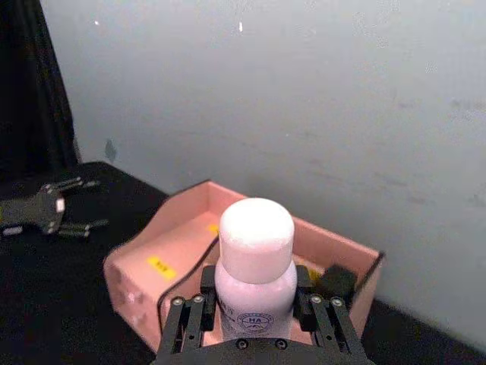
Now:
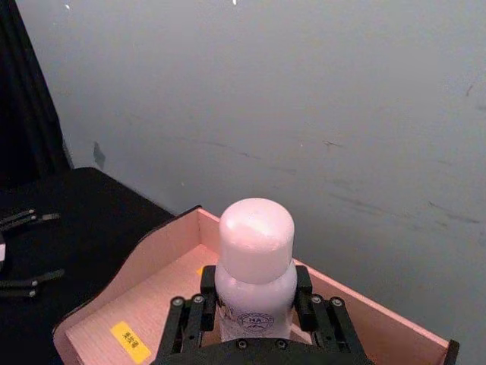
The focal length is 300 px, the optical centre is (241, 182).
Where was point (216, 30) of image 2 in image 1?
[225, 48]
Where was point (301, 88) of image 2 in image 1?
[287, 91]
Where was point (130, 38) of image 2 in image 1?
[152, 51]
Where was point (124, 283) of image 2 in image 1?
[153, 231]
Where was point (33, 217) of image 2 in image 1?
[80, 182]
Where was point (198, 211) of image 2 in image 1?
[208, 183]
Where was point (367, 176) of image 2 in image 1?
[334, 154]
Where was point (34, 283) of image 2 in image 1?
[87, 227]
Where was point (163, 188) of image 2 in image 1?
[171, 176]
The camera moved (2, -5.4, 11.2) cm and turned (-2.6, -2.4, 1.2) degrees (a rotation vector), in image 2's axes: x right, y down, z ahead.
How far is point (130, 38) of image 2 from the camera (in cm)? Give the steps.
Match in image 1: (152, 51)
Lens distortion: small
Without the rotation = (152, 51) rotated by (2.6, 2.4, -1.2) degrees = (161, 38)
Parallax in x = 161 − 130 = 31 px
Pixels from centre = 161 − 241 = -80 px
Depth = (focal length × move right − pixels from centre × move ahead) / parallax = (300 × 2 − (-80) × 11.2) / 31 = (600 − (-896)) / 31 = 1496 / 31 = 48.3 cm
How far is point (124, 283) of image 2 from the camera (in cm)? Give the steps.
Match in image 1: (153, 231)
Lens distortion: small
Without the rotation = (153, 231) rotated by (2.6, 2.4, -1.2) degrees = (168, 218)
Parallax in y = 218 − 283 = -65 px
Pixels from centre = 218 − 182 = 36 px
Depth = (focal length × move down − pixels from centre × move ahead) / parallax = (300 × (-5.4) − 36 × 11.2) / (-65) = (-1620 − 403.2) / (-65) = -2023.2 / (-65) = 31.1 cm
